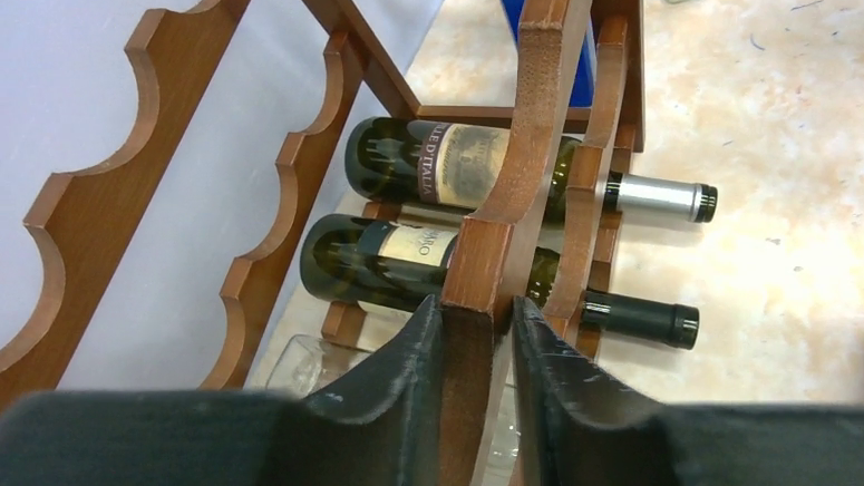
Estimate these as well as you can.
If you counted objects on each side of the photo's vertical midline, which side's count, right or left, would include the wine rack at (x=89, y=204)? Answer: left
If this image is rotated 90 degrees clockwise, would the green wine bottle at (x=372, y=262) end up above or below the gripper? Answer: above
